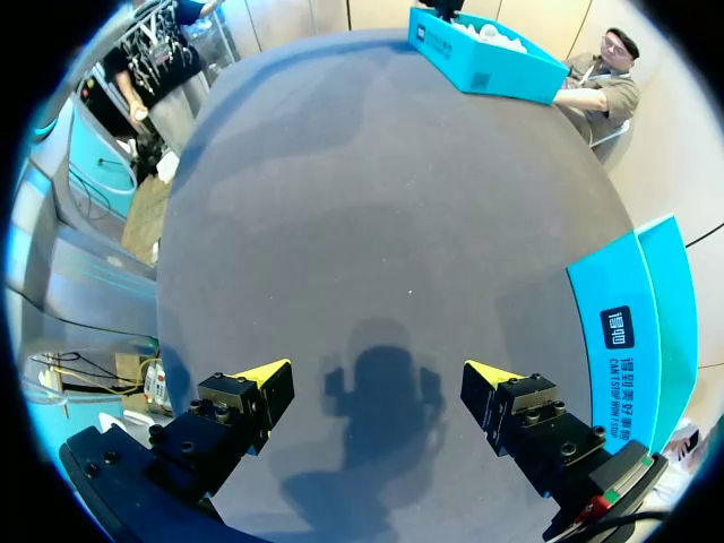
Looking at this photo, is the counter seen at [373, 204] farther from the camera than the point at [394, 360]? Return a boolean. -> true
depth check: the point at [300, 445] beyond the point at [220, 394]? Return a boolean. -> true
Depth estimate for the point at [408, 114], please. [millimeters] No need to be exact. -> Maybe 348 millimetres.
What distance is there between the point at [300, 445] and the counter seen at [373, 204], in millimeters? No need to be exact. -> It comes to 319 millimetres.
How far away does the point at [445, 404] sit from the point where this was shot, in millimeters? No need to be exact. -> The camera is 237 millimetres from the point at [445, 404].
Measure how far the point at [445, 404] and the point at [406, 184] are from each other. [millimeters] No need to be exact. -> My estimate is 283 millimetres.
